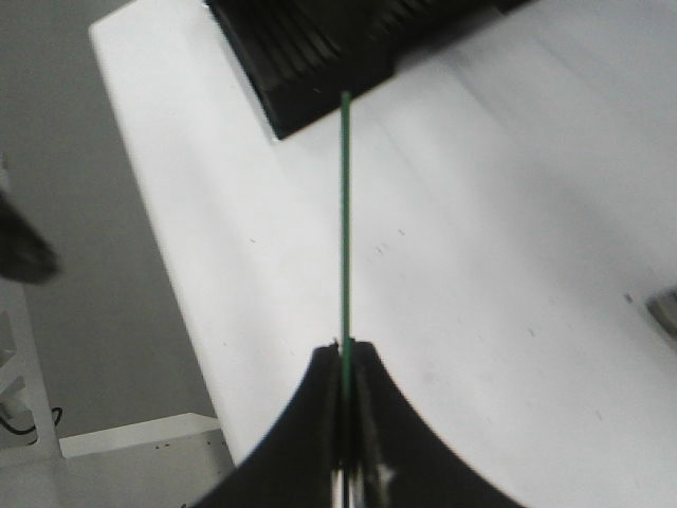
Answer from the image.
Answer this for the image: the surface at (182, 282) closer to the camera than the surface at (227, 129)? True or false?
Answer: true
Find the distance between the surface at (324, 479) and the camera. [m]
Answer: 0.067
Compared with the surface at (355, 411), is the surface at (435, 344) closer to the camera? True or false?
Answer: false
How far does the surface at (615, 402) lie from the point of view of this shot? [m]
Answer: 0.240
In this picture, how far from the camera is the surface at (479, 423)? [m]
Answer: 0.251
